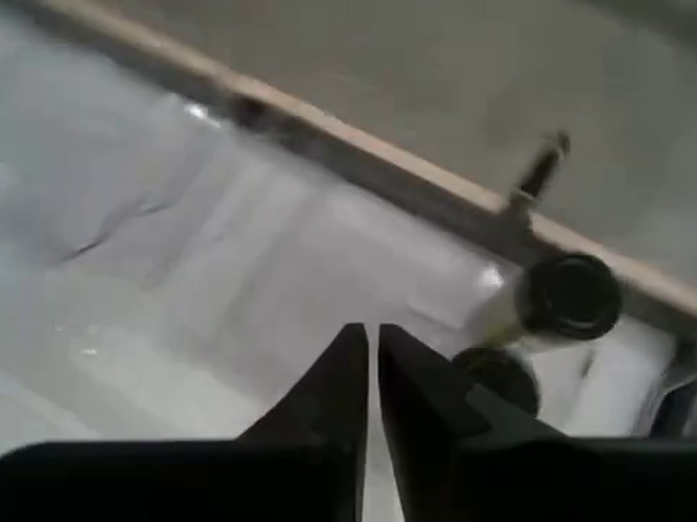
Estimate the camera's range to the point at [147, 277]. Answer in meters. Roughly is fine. 0.34 meters
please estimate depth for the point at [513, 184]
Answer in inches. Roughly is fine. 14 inches
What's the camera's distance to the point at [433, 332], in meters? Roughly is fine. 0.33 meters
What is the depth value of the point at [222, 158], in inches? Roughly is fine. 14 inches
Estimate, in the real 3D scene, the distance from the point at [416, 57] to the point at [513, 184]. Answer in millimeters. 141 millimeters
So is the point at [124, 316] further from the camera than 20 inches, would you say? No
